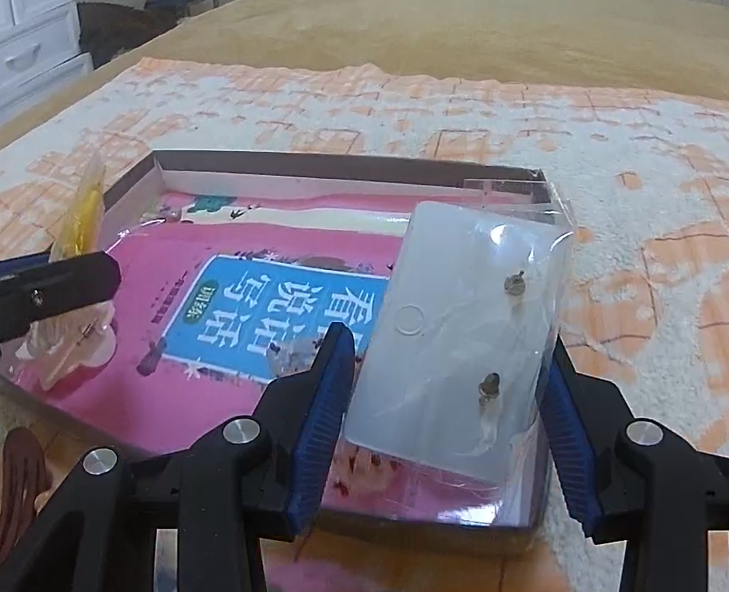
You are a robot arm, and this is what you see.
**Question:** I'd like to know the distance between the point at (126, 109) and the point at (718, 466). Report lengths in cm.
**Answer:** 67.5 cm

**Question:** I'd like to know the distance between the point at (484, 278) and the point at (643, 216). Report lengths in cm.
**Answer:** 24.9 cm

**Question:** I'd like to know the distance between the point at (518, 20) and the point at (559, 412). Report lengths in cm.
**Answer:** 91.8 cm

**Question:** What is the distance between the camera and the point at (718, 466) (cm)?
**Answer:** 6.3 cm

**Question:** From where this photo was taken, how far away is the point at (518, 20) (cm)?
**Answer:** 78.7 cm

**Question:** Which of the two, the point at (484, 278) or the point at (73, 49), is further from the camera?
**Answer:** the point at (73, 49)

